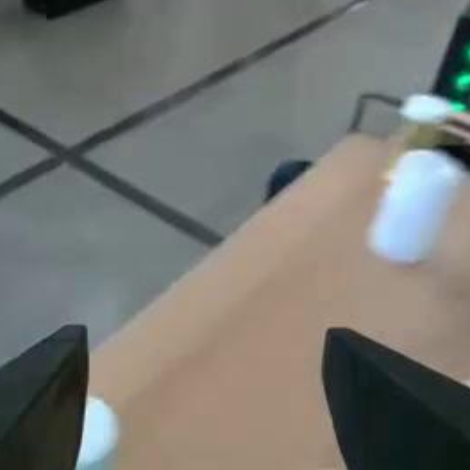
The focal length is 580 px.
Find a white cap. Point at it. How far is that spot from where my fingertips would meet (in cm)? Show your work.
Where the fingertips would meet: pixel (218, 356), depth ≈ 11.0 cm
White cap: pixel (99, 429), depth ≈ 18.9 cm
Forward = object depth - fingertip depth = 18.9 - 11.0 = 7.9 cm
Right of the fingertips ≈ -3.1 cm
Down from the fingertips ≈ 3.8 cm
Total distance = √(forward² + right² + down²) = √(7.9² + (-3.1)² + 3.8²) = 9.3 cm
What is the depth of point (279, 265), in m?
0.341
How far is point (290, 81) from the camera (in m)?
2.641
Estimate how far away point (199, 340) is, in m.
0.296
